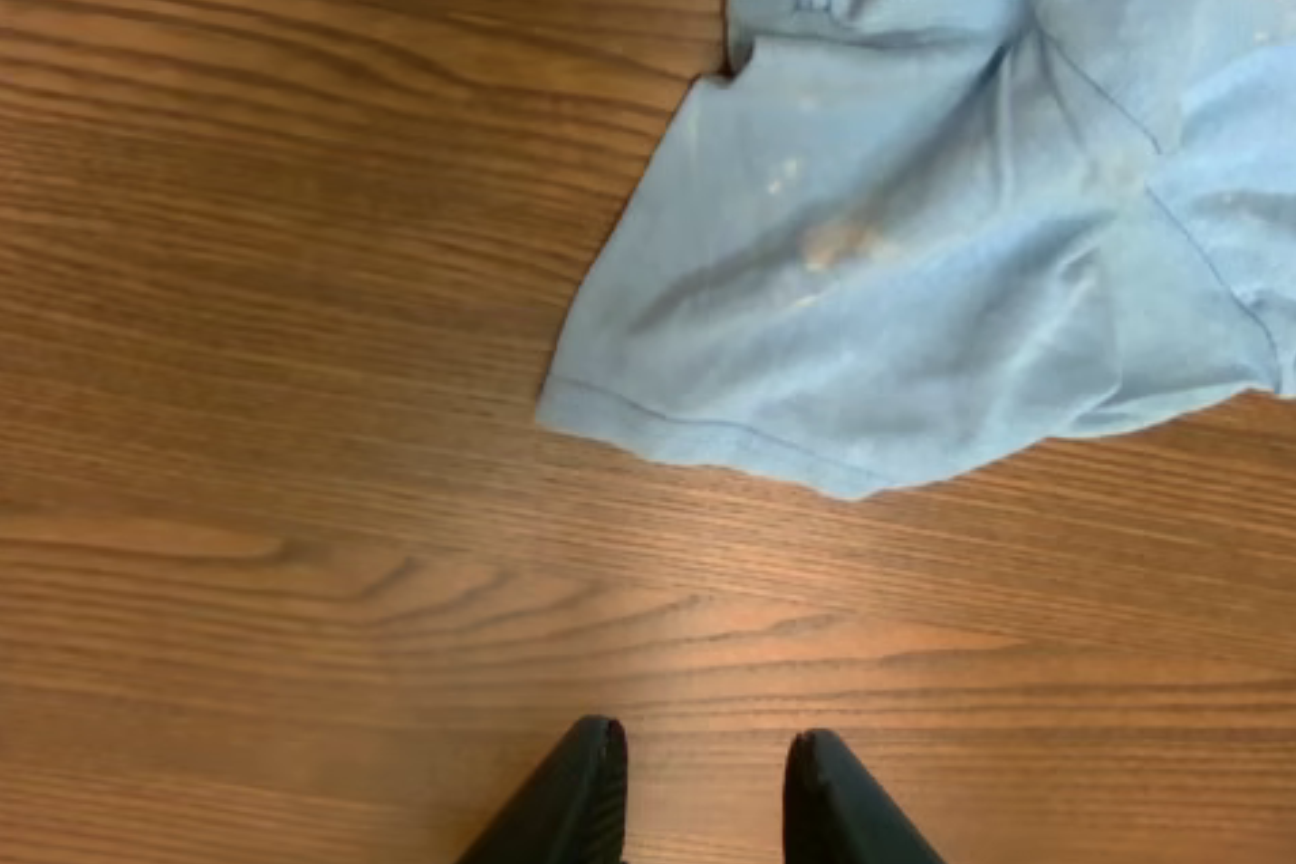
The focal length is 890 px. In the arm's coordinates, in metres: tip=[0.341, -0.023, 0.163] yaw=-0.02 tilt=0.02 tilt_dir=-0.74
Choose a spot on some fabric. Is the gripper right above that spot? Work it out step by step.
Fabric: at (1069, 194)
Spot straight below the gripper: (700, 294)
Offset right in the picture ≈ 0.098 m
Offset up in the picture ≈ 0.029 m
Picture right, in the arm's axes = (cos(yaw), sin(yaw)) = (cos(-0.02), sin(-0.02)) = (1.000, -0.020)
Picture up, in the arm's axes = (-sin(yaw), cos(yaw)) = (0.020, 1.000)
Move = offset right × picture right + offset up × picture up = 0.098 × (1.000, -0.020) + 0.029 × (0.020, 1.000) = (0.099, 0.027) m
Goal = tip + move = (0.341, -0.023) + (0.099, 0.027) = (0.440, 0.004) m
Distance to move = √(0.099² + 0.027²) = 0.103 m
Lined up (within 0.02 m)? 0.103 ≥ 0.02, so no
